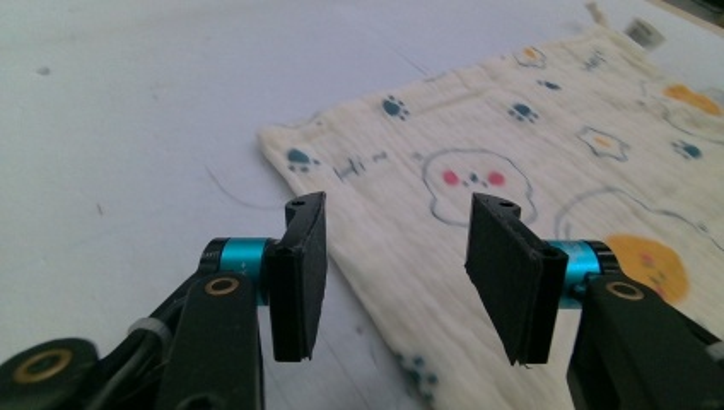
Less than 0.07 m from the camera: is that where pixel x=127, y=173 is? No.
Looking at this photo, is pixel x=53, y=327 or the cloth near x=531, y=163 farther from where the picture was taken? cloth near x=531, y=163
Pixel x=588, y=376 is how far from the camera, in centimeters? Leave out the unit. 6.6
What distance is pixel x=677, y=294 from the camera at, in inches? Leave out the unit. 6.2
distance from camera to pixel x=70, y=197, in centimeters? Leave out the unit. 14.5
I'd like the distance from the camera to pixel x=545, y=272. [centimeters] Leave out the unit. 7.1
